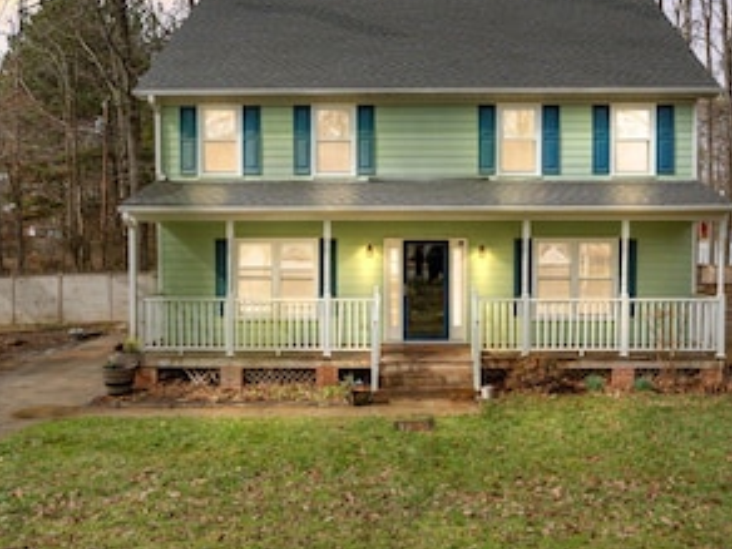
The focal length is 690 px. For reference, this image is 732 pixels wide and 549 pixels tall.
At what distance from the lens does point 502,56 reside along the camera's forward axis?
13.4 meters

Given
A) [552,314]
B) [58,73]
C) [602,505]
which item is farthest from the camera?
[58,73]

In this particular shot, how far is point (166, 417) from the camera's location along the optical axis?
10.1 meters

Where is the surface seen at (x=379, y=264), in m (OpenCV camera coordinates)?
(0.31, -0.21, 12.97)

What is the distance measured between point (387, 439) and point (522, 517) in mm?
2861

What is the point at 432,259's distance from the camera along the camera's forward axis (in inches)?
517

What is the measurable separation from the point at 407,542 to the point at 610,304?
297 inches

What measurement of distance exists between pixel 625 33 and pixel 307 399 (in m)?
9.96

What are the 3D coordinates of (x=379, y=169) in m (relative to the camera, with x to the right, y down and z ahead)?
(0.32, -2.03, 13.24)

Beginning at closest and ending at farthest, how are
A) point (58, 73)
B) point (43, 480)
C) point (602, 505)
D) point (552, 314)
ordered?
point (602, 505), point (43, 480), point (552, 314), point (58, 73)

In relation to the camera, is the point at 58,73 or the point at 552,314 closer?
the point at 552,314

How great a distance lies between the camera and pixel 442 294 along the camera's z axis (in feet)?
43.0

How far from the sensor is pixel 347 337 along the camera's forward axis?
1216cm

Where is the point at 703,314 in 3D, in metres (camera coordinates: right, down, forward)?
(5.71, 0.67, 11.26)

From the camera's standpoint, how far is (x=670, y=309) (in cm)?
1141

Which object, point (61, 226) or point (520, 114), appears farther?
point (61, 226)

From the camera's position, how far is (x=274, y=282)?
13156mm

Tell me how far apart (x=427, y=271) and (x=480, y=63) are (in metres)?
4.18

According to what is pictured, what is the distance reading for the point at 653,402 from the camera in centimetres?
1020

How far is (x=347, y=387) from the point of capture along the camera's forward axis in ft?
36.4

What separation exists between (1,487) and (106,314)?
14.5m

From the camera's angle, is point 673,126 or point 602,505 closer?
point 602,505

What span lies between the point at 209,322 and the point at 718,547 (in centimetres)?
902
